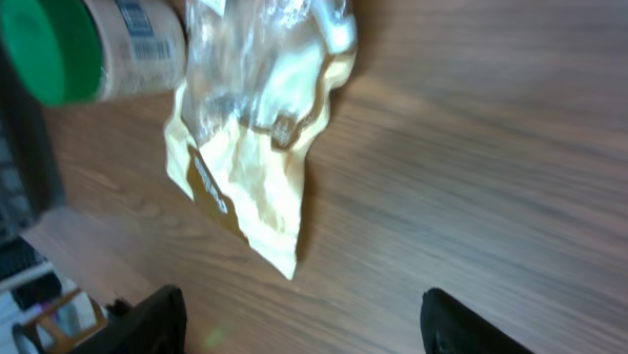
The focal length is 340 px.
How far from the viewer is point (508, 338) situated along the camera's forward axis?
2.60 inches

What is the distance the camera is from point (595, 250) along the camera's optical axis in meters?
0.151

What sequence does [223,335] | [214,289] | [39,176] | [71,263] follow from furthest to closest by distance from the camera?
1. [71,263]
2. [39,176]
3. [223,335]
4. [214,289]

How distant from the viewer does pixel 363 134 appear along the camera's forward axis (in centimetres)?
19.3

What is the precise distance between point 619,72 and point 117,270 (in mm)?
523

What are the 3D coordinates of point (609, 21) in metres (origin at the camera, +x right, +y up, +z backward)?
(0.109, 0.057, -0.126)

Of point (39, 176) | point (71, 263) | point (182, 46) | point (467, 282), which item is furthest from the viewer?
point (71, 263)

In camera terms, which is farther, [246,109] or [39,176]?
[39,176]

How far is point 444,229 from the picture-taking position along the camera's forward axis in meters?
0.186

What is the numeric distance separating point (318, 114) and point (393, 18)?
6.3 centimetres

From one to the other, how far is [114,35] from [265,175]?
0.120 meters

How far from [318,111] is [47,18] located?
0.489 feet

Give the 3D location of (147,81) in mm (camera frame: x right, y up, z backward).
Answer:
(-111, 64, -226)

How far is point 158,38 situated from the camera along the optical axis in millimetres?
222

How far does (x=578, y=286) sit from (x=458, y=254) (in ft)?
0.175

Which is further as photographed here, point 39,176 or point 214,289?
point 39,176

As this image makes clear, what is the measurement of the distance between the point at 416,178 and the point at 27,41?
0.231 metres

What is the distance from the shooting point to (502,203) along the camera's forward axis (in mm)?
166

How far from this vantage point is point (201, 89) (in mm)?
220

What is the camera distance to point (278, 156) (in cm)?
20.9

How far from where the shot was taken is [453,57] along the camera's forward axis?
15.7cm

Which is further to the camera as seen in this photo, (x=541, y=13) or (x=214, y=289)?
(x=214, y=289)

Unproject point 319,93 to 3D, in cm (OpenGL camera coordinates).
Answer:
(0.3, 4.6, -18.6)
